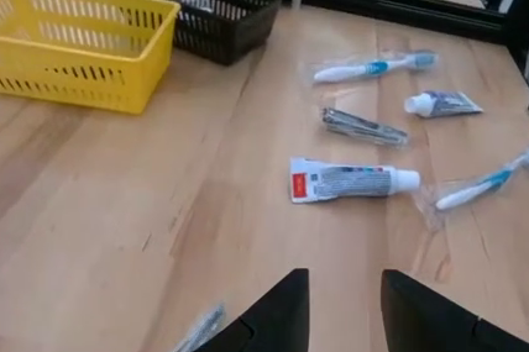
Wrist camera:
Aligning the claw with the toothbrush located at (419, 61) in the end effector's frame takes 0.114 metres right and 0.072 metres up.
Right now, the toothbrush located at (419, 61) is 0.422 metres from the gripper tips.
